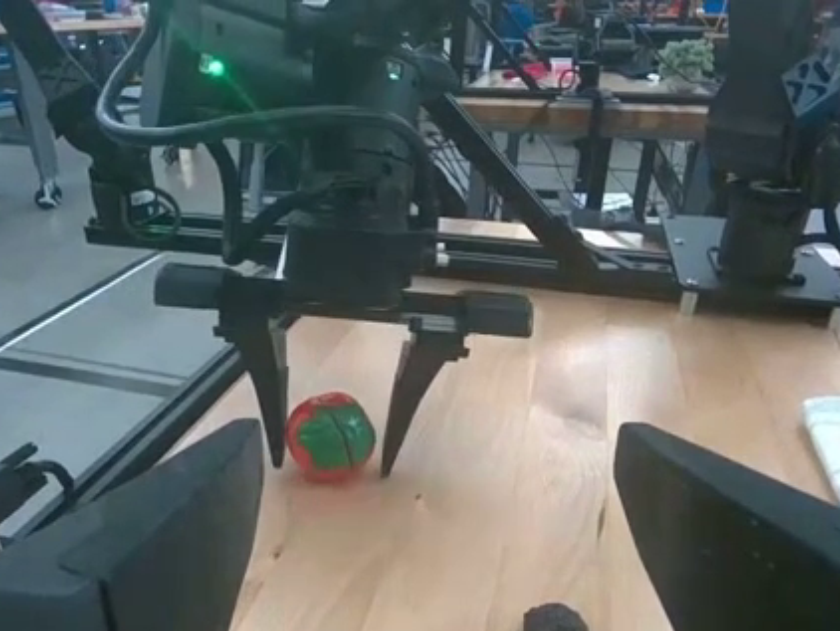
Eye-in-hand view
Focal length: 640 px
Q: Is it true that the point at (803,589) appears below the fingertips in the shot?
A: yes
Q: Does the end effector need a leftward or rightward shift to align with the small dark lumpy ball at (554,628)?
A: right
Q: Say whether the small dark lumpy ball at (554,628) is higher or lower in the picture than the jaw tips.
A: lower
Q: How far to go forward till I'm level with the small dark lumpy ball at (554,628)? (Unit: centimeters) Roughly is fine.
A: 9 cm
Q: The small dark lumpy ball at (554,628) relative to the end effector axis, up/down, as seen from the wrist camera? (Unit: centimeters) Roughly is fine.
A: down by 12 cm
